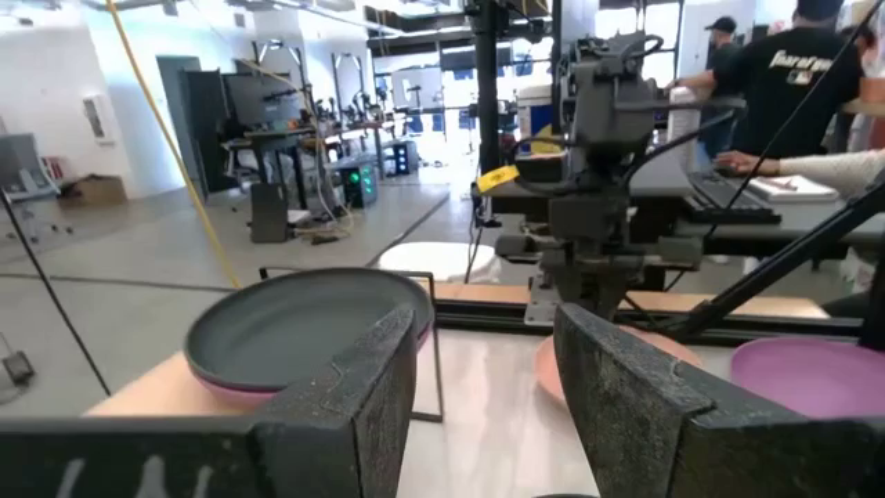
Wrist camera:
The dark grey plate located at column 271, row 332 sits 0.38 m from the camera.
The lateral shift required before the jaws line up with the dark grey plate located at column 271, row 332 is 0.16 m to the left.
